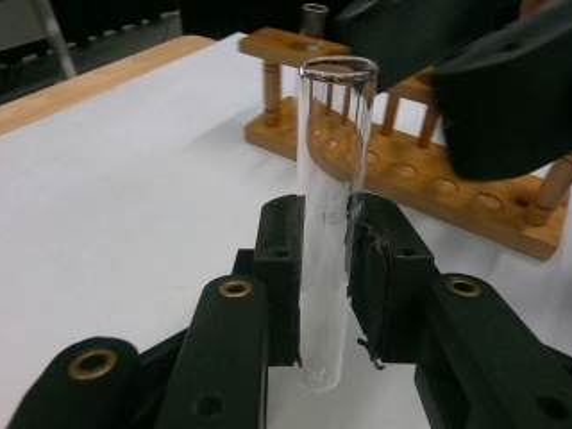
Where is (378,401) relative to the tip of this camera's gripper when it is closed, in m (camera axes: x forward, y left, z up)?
(0.067, -0.032, -0.080)

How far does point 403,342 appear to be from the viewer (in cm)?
7.6

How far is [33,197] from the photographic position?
0.281m

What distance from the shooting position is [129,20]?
2125 mm

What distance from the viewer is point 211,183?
0.964ft

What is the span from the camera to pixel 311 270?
82 mm

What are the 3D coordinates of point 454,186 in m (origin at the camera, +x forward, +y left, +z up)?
(0.272, -0.119, 0.020)

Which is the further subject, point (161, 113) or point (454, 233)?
point (161, 113)

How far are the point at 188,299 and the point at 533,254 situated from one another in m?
0.215

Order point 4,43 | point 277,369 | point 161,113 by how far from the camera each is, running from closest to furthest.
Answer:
point 277,369, point 161,113, point 4,43

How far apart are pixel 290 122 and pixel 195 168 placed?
0.290ft

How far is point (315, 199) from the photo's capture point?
74 mm

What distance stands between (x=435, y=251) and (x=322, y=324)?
6.99 inches

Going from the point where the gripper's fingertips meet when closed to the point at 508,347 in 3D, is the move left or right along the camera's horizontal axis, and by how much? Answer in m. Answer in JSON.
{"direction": "right", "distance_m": 0.021}

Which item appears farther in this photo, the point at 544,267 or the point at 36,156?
the point at 36,156

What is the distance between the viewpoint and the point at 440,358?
0.065 m

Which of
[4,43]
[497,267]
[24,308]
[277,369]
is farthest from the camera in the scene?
[4,43]

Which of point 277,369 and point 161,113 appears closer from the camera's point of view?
point 277,369

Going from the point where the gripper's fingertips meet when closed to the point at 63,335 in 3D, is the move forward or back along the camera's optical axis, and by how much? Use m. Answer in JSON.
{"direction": "forward", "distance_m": 0.090}

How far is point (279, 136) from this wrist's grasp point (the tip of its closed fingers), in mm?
213

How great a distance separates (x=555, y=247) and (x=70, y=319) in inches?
11.18

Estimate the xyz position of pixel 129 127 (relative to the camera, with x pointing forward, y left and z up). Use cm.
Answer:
(34.8, 14.0, 7.8)

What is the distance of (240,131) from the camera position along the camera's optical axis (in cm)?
34.6

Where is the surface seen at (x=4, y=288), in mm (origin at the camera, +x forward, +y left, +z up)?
(224, 163, -43)

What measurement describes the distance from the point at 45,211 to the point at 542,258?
13.04 inches

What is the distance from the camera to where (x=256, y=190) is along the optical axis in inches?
11.38

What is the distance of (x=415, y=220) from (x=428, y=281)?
20.6cm
